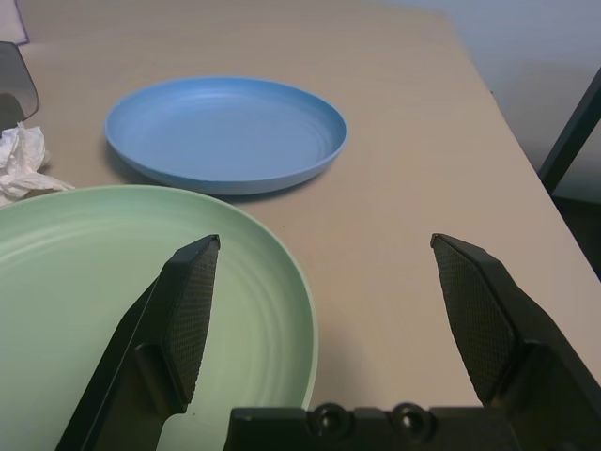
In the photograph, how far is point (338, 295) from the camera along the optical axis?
0.688 ft

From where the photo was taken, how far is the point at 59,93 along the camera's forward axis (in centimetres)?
34.6

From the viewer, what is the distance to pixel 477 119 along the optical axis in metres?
0.412

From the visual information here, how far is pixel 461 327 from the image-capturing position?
4.13 inches

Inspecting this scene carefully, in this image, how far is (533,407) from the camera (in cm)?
7.8

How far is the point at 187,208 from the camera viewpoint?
23.5cm

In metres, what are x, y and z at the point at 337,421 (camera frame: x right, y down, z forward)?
(0.008, 0.034, 0.064)

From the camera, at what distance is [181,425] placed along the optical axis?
14.4 centimetres

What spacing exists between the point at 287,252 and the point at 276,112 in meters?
0.192

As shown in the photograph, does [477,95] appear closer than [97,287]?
No

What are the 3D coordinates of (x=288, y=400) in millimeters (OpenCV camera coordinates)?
(-2, 72, 152)

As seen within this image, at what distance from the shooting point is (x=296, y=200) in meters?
0.269

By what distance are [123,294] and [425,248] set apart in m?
0.187

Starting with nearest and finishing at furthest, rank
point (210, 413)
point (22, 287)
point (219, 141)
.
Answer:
1. point (210, 413)
2. point (22, 287)
3. point (219, 141)

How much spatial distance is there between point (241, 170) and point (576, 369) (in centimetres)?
25.1

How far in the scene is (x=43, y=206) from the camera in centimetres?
22.2

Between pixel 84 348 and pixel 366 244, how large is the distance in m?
0.167

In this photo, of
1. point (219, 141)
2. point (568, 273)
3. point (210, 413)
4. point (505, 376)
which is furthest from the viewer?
point (219, 141)

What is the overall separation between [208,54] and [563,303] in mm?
444

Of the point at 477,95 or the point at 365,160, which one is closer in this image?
the point at 365,160

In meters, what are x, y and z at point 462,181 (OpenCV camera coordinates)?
(0.144, -0.038, 0.316)

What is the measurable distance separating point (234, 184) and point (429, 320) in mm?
148

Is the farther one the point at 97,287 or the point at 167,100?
the point at 167,100
